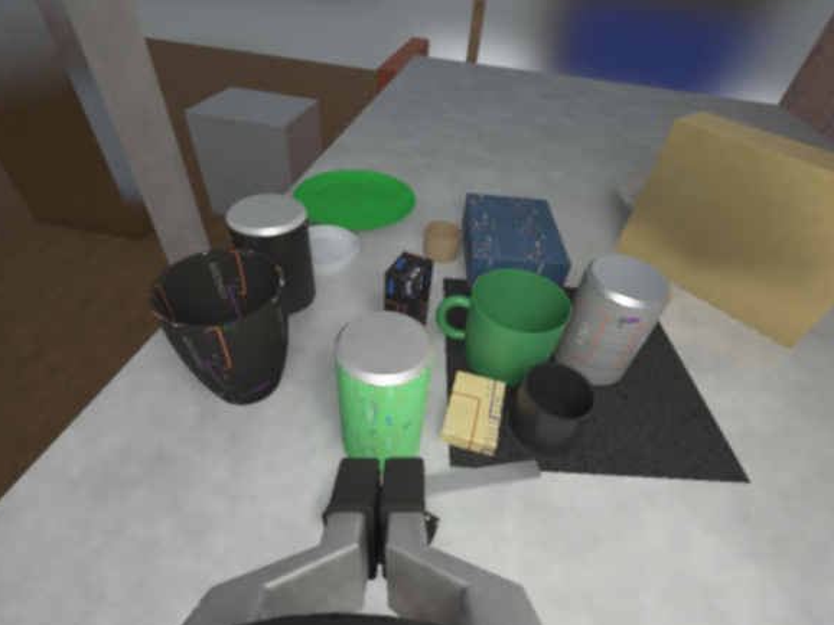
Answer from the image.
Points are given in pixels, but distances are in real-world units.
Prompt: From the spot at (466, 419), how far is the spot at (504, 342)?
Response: Roughly 7.4cm

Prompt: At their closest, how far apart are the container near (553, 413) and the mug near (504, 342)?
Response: Roughly 1.2cm

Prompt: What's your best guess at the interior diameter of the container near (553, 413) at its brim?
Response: Roughly 5.5cm

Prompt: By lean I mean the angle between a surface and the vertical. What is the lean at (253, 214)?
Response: Roughly 90°

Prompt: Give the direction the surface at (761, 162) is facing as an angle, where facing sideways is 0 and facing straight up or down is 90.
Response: Roughly 0°

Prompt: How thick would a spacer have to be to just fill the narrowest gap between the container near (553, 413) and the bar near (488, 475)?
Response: Roughly 1.0cm

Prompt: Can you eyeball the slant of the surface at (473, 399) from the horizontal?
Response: Roughly 0°

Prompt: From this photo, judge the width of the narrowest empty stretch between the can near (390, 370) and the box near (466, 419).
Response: Roughly 1.6cm

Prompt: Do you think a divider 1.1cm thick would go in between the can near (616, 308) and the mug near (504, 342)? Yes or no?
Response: No

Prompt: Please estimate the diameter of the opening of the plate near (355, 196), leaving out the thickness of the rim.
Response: Roughly 17.6cm

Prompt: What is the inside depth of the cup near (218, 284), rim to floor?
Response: Roughly 11.2cm

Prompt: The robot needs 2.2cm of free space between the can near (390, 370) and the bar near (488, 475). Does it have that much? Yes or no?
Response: No

